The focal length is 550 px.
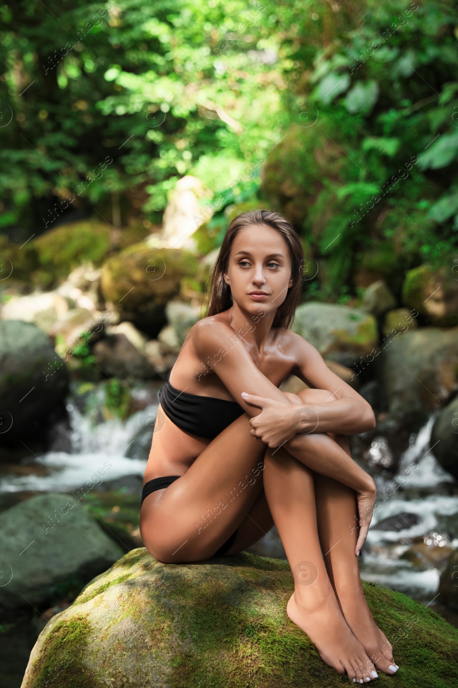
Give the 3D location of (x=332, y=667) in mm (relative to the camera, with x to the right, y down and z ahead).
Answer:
(327, 1023, 1741)

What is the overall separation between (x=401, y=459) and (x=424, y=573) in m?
1.80

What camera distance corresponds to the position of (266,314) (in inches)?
82.5

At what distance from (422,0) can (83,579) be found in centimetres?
775

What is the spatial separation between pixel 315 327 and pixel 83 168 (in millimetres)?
8946

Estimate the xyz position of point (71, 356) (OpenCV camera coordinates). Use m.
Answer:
(-2.40, 0.19, 8.39)

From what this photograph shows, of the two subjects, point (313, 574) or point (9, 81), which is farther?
point (9, 81)

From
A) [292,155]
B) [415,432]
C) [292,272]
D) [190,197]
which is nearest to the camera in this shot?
[292,272]

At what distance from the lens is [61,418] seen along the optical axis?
23.8 feet

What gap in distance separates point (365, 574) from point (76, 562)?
2059mm

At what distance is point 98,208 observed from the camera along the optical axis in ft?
44.4

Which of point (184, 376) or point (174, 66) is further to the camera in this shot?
point (174, 66)

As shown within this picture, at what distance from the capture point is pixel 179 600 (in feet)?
6.09

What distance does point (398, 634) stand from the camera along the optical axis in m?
1.98

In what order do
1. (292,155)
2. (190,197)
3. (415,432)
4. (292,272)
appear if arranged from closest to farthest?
1. (292,272)
2. (415,432)
3. (292,155)
4. (190,197)

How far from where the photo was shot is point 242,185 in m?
8.34

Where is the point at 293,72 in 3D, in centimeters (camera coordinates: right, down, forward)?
(115, -481, 975)

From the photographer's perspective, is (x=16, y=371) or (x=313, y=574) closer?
(x=313, y=574)

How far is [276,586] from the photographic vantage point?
2.07m

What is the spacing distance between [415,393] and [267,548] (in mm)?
2592

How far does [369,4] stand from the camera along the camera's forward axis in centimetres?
773

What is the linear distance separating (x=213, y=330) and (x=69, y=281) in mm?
10209

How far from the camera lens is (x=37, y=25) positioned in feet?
39.4
